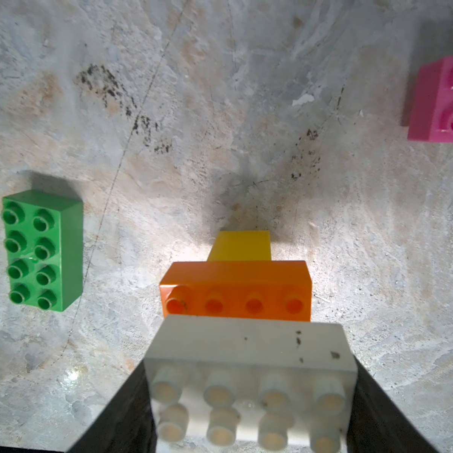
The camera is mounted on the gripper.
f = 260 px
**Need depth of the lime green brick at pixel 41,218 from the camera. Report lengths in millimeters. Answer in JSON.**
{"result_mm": 136}

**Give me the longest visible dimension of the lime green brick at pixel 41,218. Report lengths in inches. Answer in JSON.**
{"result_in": 2.6}

